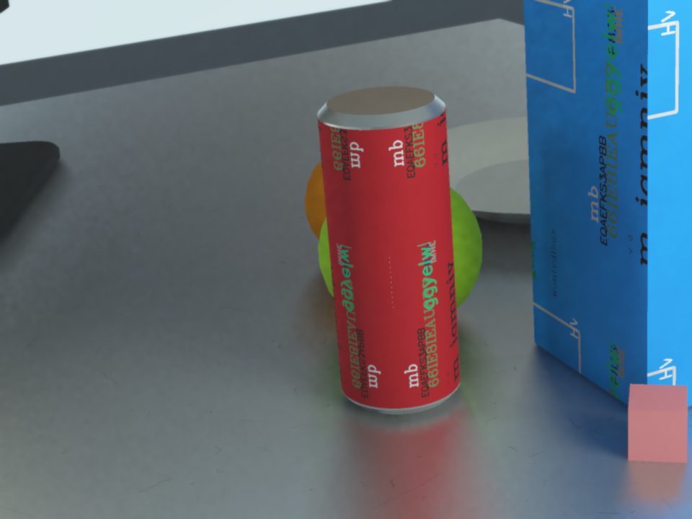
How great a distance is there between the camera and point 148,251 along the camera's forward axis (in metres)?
0.803

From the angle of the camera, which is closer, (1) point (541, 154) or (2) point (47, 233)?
(1) point (541, 154)

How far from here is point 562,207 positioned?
59.1cm

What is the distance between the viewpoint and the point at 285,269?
0.759 meters

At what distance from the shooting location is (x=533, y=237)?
2.038ft

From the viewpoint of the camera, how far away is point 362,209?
0.551 meters

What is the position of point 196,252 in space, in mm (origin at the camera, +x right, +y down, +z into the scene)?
(-88, -4, 795)

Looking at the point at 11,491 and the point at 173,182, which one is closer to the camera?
the point at 11,491

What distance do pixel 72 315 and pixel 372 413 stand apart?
0.680 ft

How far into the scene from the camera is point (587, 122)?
0.558 metres

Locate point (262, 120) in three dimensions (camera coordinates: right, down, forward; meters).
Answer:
(-0.066, -0.108, 1.060)

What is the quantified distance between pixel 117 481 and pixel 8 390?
115mm

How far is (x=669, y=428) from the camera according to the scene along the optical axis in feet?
1.728

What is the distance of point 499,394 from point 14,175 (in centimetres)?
46.7

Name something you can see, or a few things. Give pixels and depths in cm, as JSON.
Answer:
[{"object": "can", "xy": [391, 246], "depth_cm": 55.4}]

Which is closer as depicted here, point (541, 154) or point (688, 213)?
point (688, 213)

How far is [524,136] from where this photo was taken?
36.09 inches

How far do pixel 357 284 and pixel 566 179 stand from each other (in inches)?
4.02
